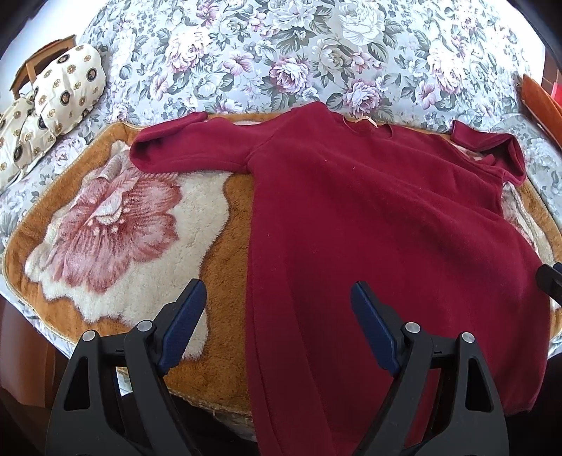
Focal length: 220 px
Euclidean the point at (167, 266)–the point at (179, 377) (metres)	0.104
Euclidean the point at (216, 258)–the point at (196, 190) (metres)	0.106
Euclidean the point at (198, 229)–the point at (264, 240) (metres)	0.074
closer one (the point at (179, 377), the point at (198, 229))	point at (179, 377)
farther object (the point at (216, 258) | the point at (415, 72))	point at (415, 72)
